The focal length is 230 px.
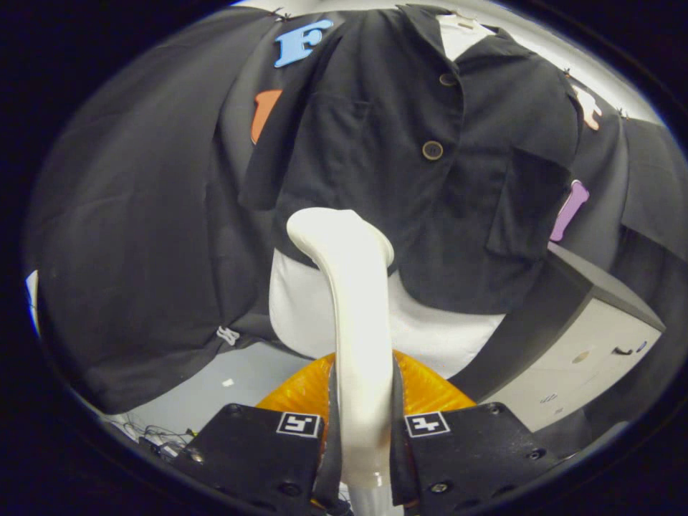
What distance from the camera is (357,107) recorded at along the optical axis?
0.214 metres

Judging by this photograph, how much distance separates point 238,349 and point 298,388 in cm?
158.3

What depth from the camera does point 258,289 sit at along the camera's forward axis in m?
1.218

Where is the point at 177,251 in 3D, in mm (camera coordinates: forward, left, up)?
(757, 662, 39)

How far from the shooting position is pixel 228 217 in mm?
896

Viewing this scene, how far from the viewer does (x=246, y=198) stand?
0.298 m

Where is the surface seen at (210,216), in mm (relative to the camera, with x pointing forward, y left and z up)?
(828, 543, 197)

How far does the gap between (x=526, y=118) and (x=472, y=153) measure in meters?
0.112

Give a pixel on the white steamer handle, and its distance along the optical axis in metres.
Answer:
(352, 336), 0.111 metres

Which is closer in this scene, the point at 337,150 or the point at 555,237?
the point at 337,150

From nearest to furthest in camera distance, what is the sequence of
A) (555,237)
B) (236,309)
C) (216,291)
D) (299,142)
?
(299,142), (555,237), (216,291), (236,309)

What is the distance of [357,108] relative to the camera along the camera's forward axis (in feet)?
0.701

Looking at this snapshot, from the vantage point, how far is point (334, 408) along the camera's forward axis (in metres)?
0.077

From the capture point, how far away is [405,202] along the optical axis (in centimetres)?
23.0

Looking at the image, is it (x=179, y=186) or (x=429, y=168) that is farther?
(x=179, y=186)

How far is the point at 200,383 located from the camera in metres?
1.033

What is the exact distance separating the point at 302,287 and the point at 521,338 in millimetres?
321

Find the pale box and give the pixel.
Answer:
(570, 373)

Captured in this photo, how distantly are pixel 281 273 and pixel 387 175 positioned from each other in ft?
0.639
